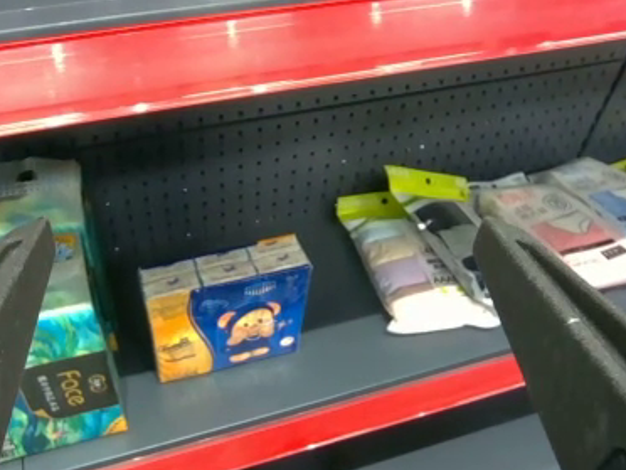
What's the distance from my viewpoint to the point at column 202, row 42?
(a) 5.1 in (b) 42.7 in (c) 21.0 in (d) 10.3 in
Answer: (d) 10.3 in
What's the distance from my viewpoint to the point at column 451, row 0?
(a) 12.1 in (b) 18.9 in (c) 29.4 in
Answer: (a) 12.1 in
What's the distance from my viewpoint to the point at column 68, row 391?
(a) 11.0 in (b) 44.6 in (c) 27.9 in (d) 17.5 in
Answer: (d) 17.5 in
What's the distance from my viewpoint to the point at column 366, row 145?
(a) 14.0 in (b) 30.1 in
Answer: (b) 30.1 in
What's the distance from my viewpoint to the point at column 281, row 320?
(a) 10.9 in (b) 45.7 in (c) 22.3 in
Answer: (c) 22.3 in
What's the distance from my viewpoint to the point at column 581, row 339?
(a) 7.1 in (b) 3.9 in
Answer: (b) 3.9 in
